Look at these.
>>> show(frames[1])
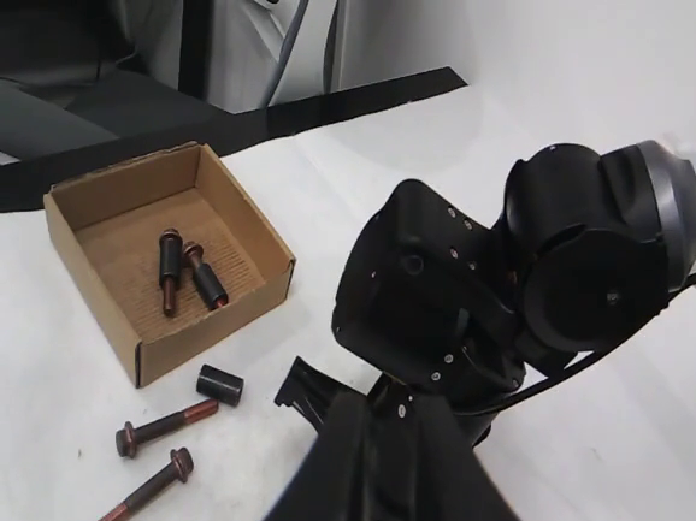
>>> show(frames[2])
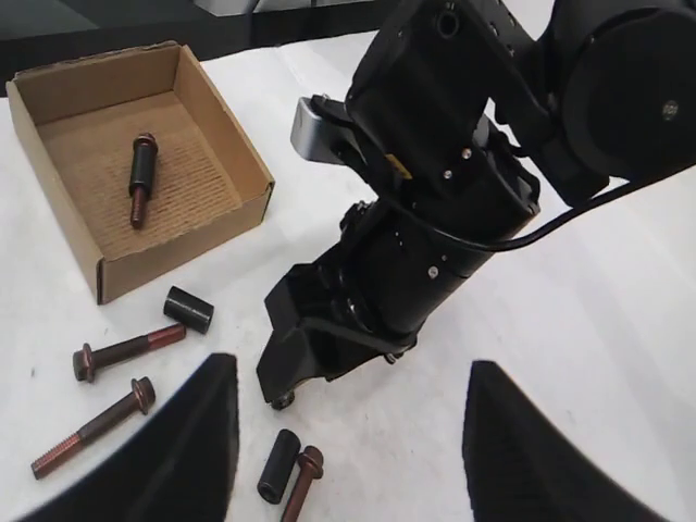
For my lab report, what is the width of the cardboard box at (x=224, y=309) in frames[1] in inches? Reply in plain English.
To fit around the cardboard box at (x=224, y=309) in frames[1], the fingers should spread 5.8 inches.
